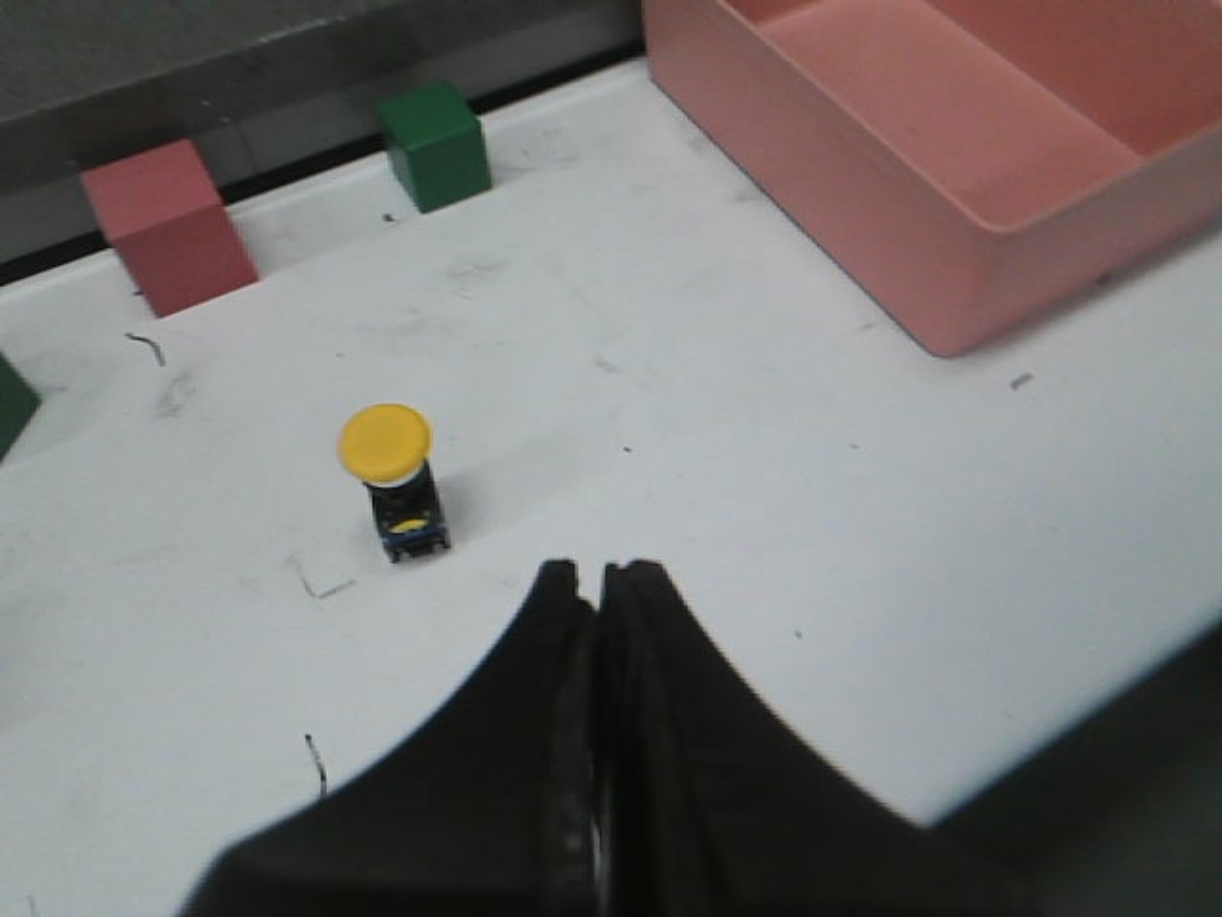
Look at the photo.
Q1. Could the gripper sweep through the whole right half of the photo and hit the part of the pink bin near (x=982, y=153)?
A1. Yes

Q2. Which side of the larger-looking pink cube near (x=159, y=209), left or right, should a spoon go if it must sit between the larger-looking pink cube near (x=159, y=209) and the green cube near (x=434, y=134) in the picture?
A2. Right

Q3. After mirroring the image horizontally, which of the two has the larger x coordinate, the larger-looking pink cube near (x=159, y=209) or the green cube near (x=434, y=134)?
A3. The larger-looking pink cube

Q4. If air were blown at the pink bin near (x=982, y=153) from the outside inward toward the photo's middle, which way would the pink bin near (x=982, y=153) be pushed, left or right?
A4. Left

